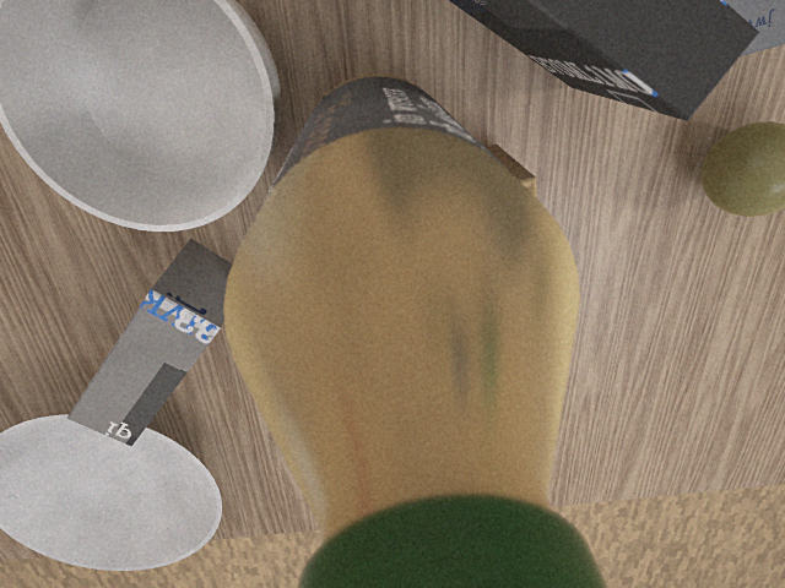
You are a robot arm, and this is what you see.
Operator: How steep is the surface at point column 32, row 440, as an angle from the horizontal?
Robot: 42 degrees
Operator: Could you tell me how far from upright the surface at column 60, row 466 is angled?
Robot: 50 degrees
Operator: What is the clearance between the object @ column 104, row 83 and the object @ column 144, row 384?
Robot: 22 mm
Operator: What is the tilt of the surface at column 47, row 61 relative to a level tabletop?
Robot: 83 degrees
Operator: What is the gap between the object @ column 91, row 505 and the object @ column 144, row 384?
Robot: 6 mm
